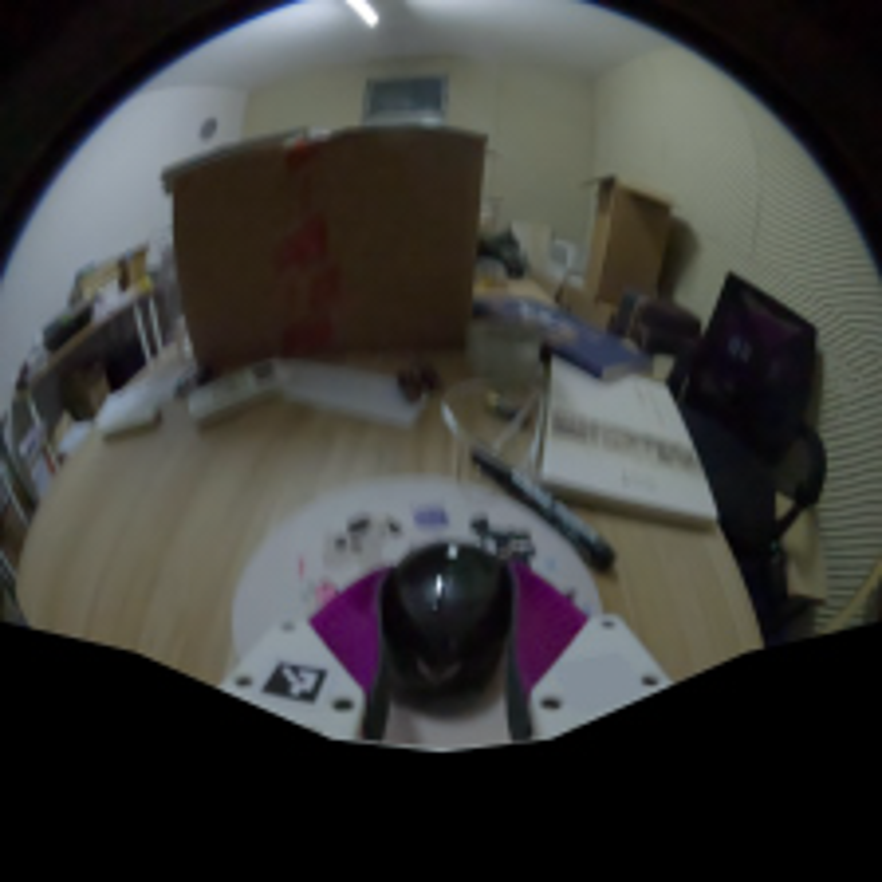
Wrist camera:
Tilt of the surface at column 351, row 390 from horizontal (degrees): 1
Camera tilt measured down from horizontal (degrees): 39
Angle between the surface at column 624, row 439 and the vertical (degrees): 89
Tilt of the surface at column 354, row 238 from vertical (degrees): 1
